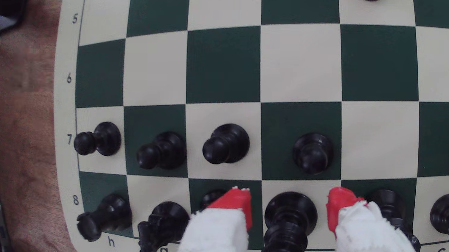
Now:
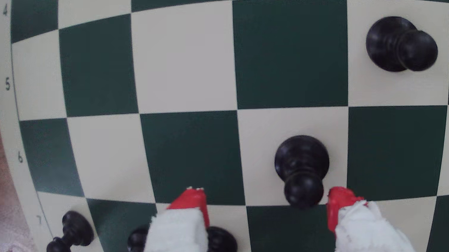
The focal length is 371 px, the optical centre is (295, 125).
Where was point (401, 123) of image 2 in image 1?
[382, 39]
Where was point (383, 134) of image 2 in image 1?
[369, 47]
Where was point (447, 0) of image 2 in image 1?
out of view
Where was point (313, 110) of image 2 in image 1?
[317, 28]
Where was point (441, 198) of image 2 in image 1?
[424, 106]
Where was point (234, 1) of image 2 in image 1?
out of view
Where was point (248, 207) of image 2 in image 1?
[267, 107]
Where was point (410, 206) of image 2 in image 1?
[398, 111]
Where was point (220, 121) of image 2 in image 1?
[250, 37]
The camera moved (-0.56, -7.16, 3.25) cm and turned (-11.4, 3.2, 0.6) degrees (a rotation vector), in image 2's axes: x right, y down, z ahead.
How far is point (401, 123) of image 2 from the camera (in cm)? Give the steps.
Same point in image 1: (382, 39)
Lens distortion: too large to triangulate
Estimated depth ≈ 12.2 cm
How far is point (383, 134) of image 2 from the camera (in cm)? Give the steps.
Same point in image 1: (369, 47)
Lens distortion: small
With the camera's turn undone = (369, 47) rotated by (11.4, -3.2, -0.6) degrees = (350, -34)
Shift in y = -34 - 134 = -168 px
Pixels from centre = -34 - 125 = -159 px
Depth = (focal length * move down - pixels from centre * move ahead) / shift = (371 * (-7.16) - (-159) * 3.25) / (-168) = (-2656.36 - (-516.75)) / (-168) = -2139.61 / (-168) = 12.7 cm
